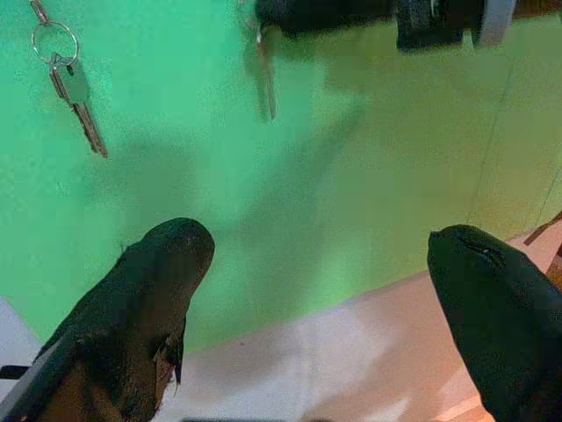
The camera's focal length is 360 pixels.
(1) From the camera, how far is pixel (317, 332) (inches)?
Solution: 15.8 in
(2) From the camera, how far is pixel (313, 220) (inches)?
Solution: 11.7 in
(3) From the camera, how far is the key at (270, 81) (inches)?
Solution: 8.7 in
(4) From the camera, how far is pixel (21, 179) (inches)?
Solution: 8.0 in
